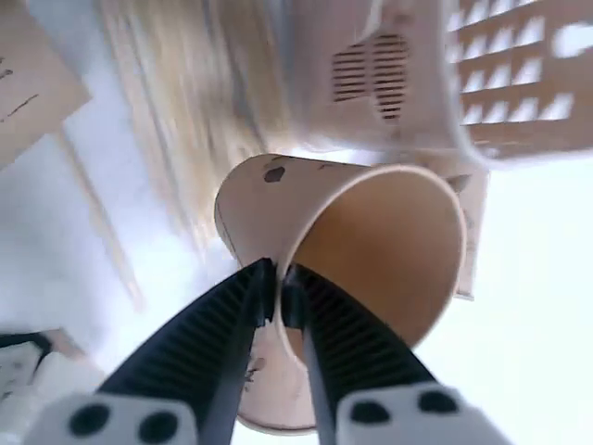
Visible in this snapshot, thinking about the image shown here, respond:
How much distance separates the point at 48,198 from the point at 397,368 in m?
0.217

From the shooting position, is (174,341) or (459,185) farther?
(459,185)

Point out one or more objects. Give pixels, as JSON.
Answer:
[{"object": "plain tan paper cup", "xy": [371, 240]}]

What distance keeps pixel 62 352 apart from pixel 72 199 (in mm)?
92

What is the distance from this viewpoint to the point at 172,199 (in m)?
0.252

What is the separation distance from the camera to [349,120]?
0.670ft

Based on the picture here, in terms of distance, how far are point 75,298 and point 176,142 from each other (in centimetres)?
10.8

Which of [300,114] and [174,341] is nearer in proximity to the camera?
[174,341]

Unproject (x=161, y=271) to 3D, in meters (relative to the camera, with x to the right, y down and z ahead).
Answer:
(-0.080, 0.034, 0.259)

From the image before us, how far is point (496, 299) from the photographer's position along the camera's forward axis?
0.341 m

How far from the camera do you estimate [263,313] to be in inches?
4.87

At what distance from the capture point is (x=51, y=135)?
0.229 meters

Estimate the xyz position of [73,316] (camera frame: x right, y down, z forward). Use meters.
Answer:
(-0.128, 0.059, 0.248)

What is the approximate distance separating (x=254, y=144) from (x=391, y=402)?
0.201m

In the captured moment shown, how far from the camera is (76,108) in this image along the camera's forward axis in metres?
0.225

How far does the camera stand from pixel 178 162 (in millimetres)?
248

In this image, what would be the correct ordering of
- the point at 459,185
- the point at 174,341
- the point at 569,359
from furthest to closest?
1. the point at 569,359
2. the point at 459,185
3. the point at 174,341

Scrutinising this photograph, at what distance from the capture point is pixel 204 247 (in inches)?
10.37
